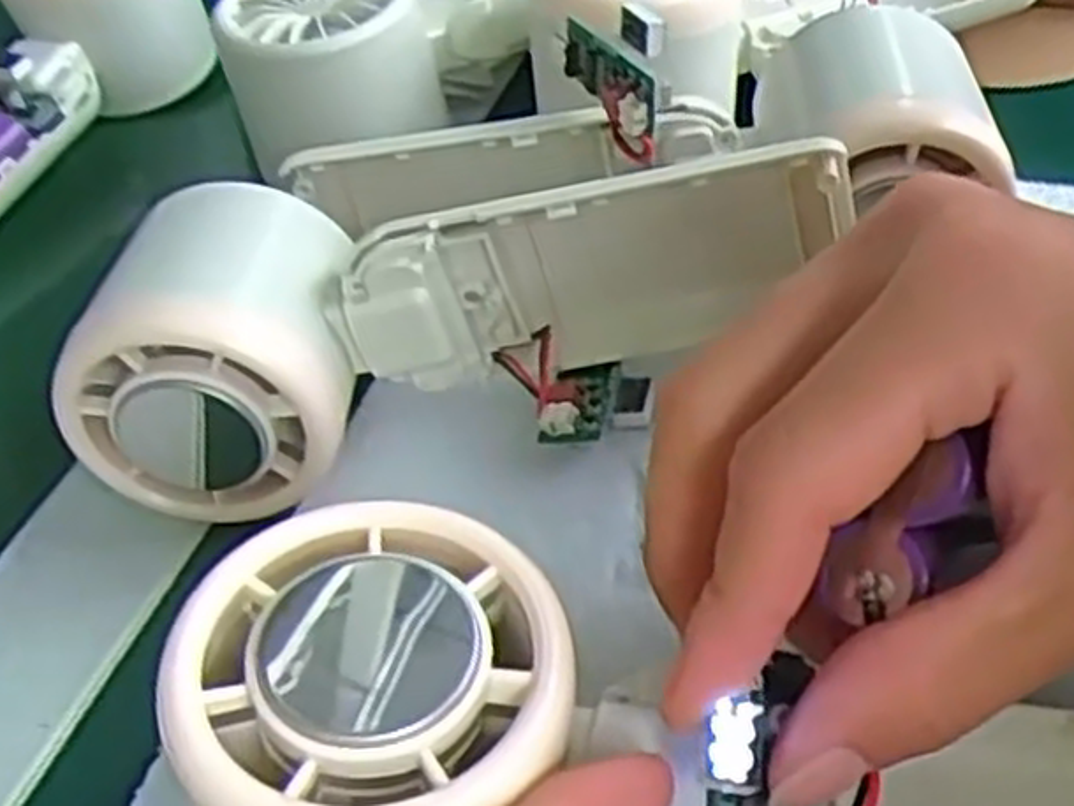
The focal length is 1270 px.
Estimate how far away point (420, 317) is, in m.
0.25
